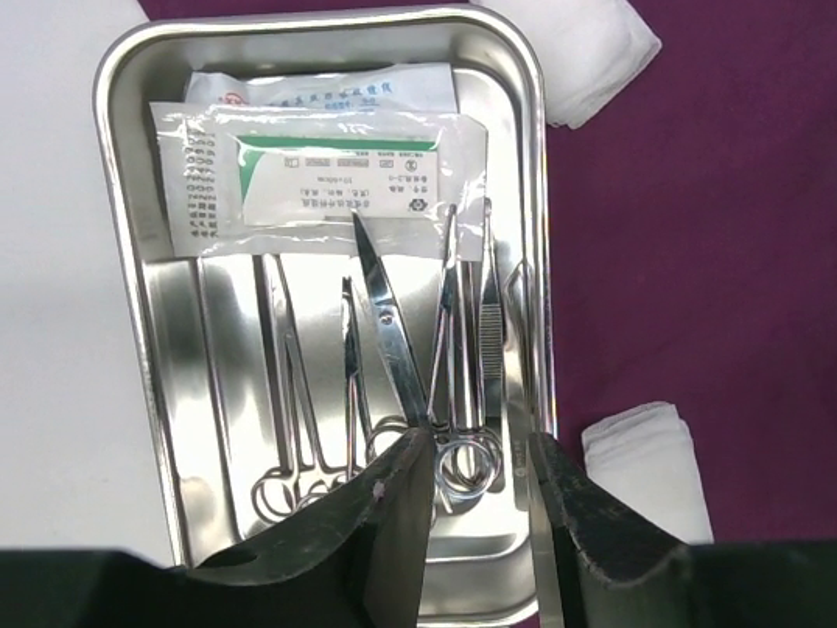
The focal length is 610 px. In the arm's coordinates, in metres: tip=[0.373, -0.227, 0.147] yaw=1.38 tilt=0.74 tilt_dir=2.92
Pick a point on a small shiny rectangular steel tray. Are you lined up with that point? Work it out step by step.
Small shiny rectangular steel tray: at (195, 308)
Going straight down, the gripper lands at: (480, 370)
Offset right in the image ≈ -0.126 m
Offset up in the image ≈ 0.029 m
Image right, in the arm's axes = (cos(yaw), sin(yaw)) = (cos(1.38), sin(1.38)) = (0.190, 0.982)
Image up, in the arm's axes = (-sin(yaw), cos(yaw)) = (-0.982, 0.190)
Move = offset right * image right + offset up * image up = -0.126 * (0.190, 0.982) + 0.029 * (-0.982, 0.190) = (-0.052, -0.118) m
New position = tip + move = (0.373, -0.227) + (-0.052, -0.118) = (0.321, -0.345) m
Distance to move = sqrt((-0.052)^2 + (-0.118)^2) = 0.129 m
Lined up (within 0.02 m)? 0.129 >= 0.02, so no
